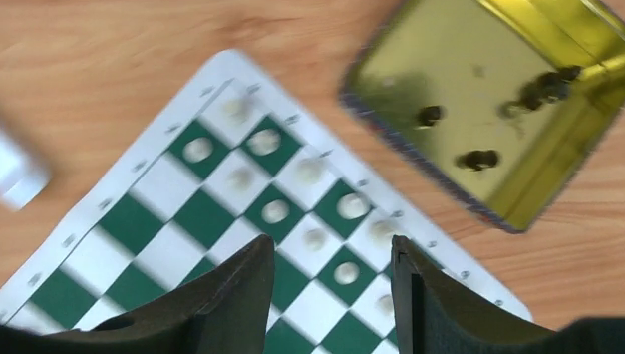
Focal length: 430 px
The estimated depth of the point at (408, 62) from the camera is 34 centimeters.
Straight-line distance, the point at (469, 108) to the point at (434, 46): 6 centimeters.
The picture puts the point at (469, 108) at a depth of 34 centimeters.
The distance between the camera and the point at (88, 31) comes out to 33 centimeters.
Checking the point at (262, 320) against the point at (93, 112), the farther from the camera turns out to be the point at (93, 112).
